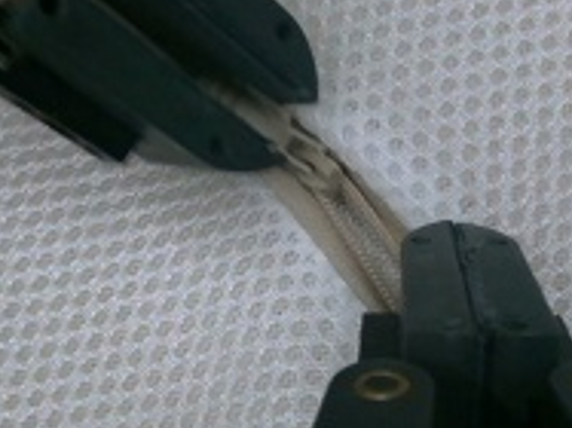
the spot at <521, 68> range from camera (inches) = 4.6
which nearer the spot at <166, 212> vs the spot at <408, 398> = spot at <408, 398>
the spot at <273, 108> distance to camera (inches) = 4.6
